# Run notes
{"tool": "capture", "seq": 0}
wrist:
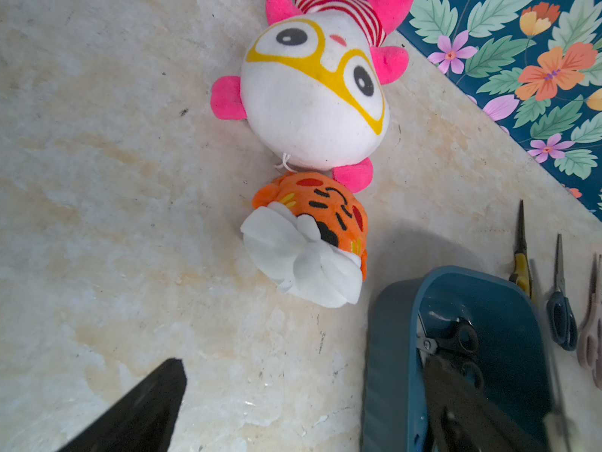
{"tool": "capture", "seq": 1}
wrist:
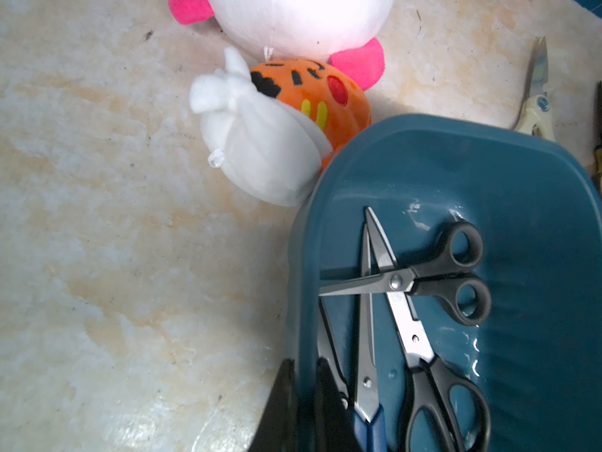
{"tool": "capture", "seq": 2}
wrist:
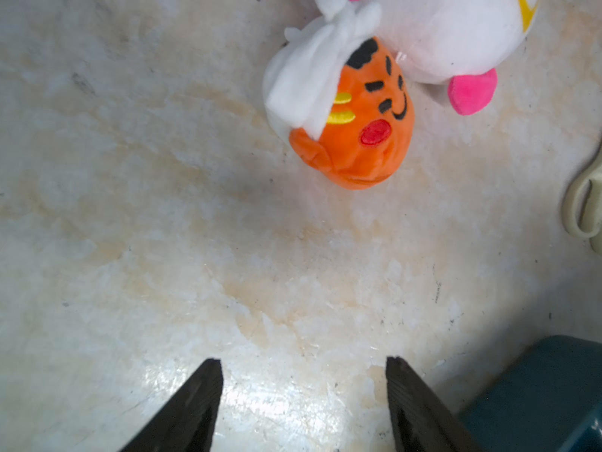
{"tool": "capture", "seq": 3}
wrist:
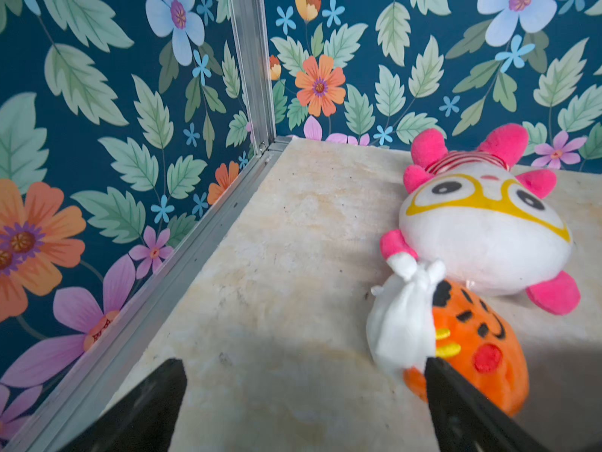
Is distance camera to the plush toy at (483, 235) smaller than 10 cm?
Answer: no
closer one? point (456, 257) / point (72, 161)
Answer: point (456, 257)
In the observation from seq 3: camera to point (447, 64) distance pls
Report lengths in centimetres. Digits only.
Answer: 34.9
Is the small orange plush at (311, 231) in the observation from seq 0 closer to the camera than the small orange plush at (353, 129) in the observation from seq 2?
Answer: no
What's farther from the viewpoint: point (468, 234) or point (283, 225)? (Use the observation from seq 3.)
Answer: point (283, 225)
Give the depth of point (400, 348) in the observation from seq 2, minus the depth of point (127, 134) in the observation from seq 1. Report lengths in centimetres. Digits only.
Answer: 2.8
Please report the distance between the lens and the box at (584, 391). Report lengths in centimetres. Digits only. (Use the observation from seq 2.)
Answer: 15.9
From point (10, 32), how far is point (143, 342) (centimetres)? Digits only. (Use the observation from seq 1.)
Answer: 19.7
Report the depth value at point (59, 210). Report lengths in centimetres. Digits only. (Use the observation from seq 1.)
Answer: 15.1
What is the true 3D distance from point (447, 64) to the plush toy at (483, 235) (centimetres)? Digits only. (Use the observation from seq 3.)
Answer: 28.9
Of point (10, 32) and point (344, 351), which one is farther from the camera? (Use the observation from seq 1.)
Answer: point (10, 32)
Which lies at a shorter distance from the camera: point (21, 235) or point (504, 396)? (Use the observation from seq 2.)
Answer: point (21, 235)
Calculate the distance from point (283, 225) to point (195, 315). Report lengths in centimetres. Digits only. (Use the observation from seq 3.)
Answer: 12.7
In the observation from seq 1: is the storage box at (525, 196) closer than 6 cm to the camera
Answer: no
